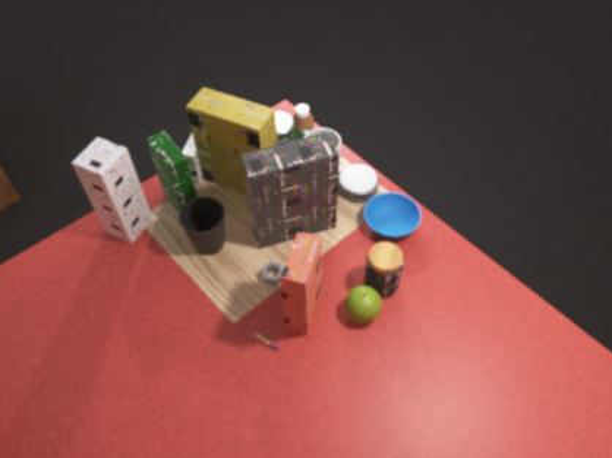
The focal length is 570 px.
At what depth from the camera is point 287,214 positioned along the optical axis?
1.080 m

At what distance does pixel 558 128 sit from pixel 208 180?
163.3 cm

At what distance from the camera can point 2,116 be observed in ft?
7.981

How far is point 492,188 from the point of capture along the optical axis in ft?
6.987

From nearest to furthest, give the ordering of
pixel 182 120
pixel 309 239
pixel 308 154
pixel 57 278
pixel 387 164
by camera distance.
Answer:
pixel 309 239
pixel 308 154
pixel 57 278
pixel 387 164
pixel 182 120

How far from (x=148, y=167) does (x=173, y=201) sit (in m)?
1.126

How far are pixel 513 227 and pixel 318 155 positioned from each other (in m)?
1.243

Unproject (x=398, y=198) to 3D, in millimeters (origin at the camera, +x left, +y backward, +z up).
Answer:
(-188, -1174, 63)

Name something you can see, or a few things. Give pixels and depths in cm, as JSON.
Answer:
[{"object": "cup", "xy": [204, 220], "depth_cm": 114.1}, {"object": "box", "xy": [302, 283], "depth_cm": 88.5}]

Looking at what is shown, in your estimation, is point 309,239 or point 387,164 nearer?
point 309,239

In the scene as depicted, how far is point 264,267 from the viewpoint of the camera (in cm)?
108.9

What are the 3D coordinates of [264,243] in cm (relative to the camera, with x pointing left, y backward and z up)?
(8.3, -112.8, -2.9)

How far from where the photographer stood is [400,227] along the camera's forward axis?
1160 mm

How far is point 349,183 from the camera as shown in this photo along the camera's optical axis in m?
1.191

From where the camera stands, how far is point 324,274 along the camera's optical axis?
3.615ft

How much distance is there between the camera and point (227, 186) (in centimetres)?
122.9

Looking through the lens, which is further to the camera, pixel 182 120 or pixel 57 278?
pixel 182 120

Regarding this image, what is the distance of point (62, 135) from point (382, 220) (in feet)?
5.629
